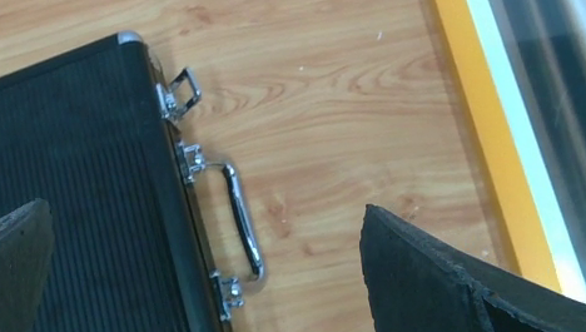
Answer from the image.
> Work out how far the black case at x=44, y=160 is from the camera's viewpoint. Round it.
That's 35 cm.
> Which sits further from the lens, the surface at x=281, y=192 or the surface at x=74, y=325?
My answer is the surface at x=281, y=192.
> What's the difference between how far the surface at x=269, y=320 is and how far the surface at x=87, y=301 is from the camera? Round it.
By about 5 cm.
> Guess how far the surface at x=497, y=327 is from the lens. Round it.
The surface at x=497, y=327 sits about 9 cm away.
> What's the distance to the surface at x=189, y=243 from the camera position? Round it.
The camera is 33 cm from the surface at x=189, y=243.
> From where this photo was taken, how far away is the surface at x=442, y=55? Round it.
It's 42 cm away.
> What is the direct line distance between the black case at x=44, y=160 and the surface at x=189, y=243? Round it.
Around 12 cm.
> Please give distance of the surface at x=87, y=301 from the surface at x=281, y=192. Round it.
roughly 16 cm
